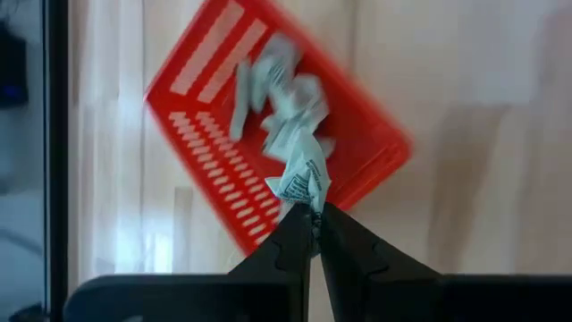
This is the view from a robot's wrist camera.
How far does the surface at 374,253 lie from the point of view of this shot? Answer in mm. Use a full sentence. Answer: The surface at 374,253 is at a depth of 67 mm.
distance the surface at 472,96 and the red slotted plastic basket at 208,152
Answer in mm. Use a full sentence. Answer: A straight line from the surface at 472,96 to the red slotted plastic basket at 208,152 would be 174 mm long.
Could you estimate how far the red slotted plastic basket at 208,152 is from the camera? Answer in mm. Use a full sentence. Answer: The distance from the camera to the red slotted plastic basket at 208,152 is 211 mm.
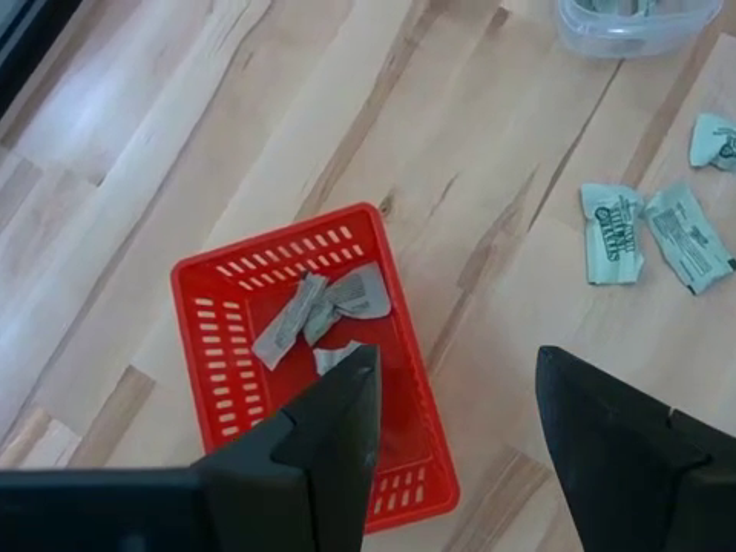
How far does the red basket at 305,361 lie from the point of view of this shot? Answer in mm. Use a full sentence. Answer: The red basket at 305,361 is at a depth of 298 mm.
distance the red basket at 305,361 and the surface at 174,115
Answer in mm. Use a full sentence. Answer: A straight line from the red basket at 305,361 to the surface at 174,115 would be 192 mm long.
Could you estimate how far the surface at 419,499 is from the camera? Answer in mm. Use a full sentence. Answer: The distance from the camera to the surface at 419,499 is 234 mm.
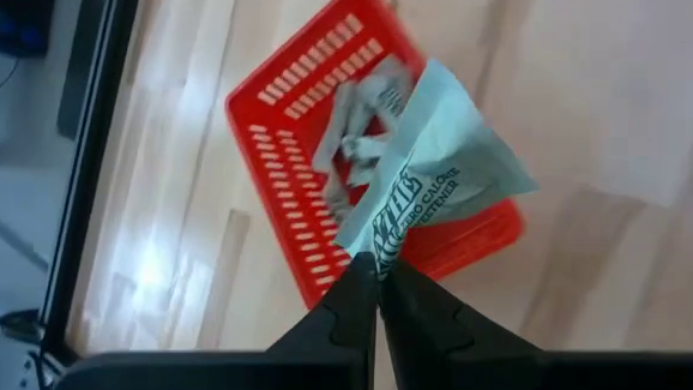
How far does the red basket at 281,174 lie from the point of view of this shot? Answer in mm. Use a full sentence. Answer: The red basket at 281,174 is at a depth of 241 mm.
distance the surface at 148,256 and the red basket at 281,174
Answer in mm. Use a full sentence. Answer: A straight line from the surface at 148,256 to the red basket at 281,174 would be 191 mm long.
Could you estimate how far the surface at 507,166 is from the camera? Answer in mm. Use a full sentence. Answer: The distance from the camera to the surface at 507,166 is 96 mm.
